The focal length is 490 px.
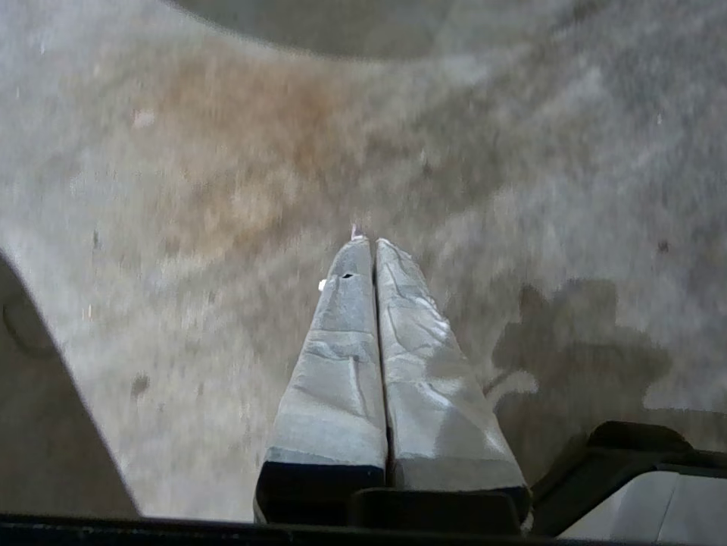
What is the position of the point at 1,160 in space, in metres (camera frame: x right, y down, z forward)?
(-0.469, -0.146, 0.600)

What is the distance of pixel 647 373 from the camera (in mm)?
622

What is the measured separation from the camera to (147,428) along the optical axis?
0.572 metres

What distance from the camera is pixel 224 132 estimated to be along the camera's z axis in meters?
0.622

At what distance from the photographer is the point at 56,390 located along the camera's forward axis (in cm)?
57.0

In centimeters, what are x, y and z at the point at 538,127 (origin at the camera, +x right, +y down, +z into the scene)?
(22.2, -18.6, 65.1)

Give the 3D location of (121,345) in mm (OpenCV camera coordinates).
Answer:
(-298, 89, 581)

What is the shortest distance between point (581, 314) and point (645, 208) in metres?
0.160

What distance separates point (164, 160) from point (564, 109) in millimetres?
517

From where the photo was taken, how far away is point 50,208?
597 mm

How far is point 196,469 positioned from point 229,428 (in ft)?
0.199

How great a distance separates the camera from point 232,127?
62.4 cm

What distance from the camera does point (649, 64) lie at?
0.672m

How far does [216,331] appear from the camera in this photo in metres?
0.591

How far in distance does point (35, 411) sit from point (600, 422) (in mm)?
683

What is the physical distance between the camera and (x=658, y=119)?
66.4cm

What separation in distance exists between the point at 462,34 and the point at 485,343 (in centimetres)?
40.1

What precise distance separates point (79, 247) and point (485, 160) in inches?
20.69
